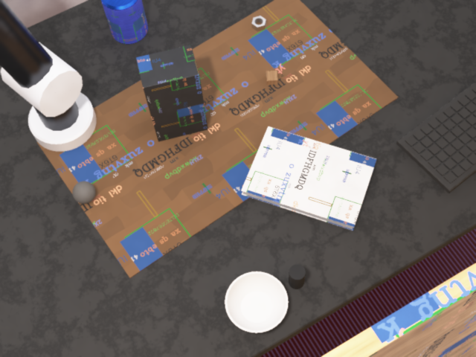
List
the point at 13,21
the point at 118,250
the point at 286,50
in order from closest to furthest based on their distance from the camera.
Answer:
the point at 13,21, the point at 118,250, the point at 286,50

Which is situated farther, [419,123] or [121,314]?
[419,123]

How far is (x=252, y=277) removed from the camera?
3.765ft

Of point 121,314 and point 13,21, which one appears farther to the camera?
point 121,314

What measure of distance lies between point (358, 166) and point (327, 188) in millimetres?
70

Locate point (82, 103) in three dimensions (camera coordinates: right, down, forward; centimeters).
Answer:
(-28.6, -13.9, 130.2)

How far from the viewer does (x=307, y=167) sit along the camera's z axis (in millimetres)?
1242

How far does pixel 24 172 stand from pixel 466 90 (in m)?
0.825

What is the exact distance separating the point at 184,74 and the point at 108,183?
0.256 m

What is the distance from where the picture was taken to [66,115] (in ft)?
4.098

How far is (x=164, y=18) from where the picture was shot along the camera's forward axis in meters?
1.433

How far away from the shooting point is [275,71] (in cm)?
134.1

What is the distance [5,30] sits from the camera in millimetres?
1010

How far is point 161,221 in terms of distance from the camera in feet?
4.016

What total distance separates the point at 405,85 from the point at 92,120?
589mm

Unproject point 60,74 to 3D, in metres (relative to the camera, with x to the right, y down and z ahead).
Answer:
(-0.287, -0.168, 1.143)

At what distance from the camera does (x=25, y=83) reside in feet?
3.721
